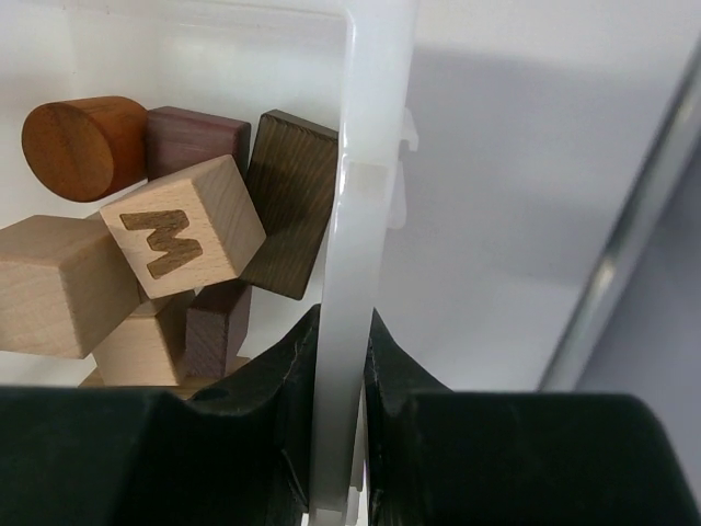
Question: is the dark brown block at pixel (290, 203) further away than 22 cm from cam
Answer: no

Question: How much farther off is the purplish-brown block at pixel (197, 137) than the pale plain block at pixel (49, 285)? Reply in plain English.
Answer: The depth of the purplish-brown block at pixel (197, 137) exceeds that of the pale plain block at pixel (49, 285) by 2.8 cm.

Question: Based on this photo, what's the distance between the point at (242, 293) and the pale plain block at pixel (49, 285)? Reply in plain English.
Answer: As the crow flies, the point at (242, 293) to the pale plain block at pixel (49, 285) is 6.3 cm.

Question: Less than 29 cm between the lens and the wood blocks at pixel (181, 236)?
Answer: yes

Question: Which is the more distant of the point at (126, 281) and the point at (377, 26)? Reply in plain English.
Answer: Of the pair the point at (126, 281) and the point at (377, 26), the one farther out is the point at (126, 281).

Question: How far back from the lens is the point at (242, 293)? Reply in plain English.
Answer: The point at (242, 293) sits 16.1 cm from the camera.

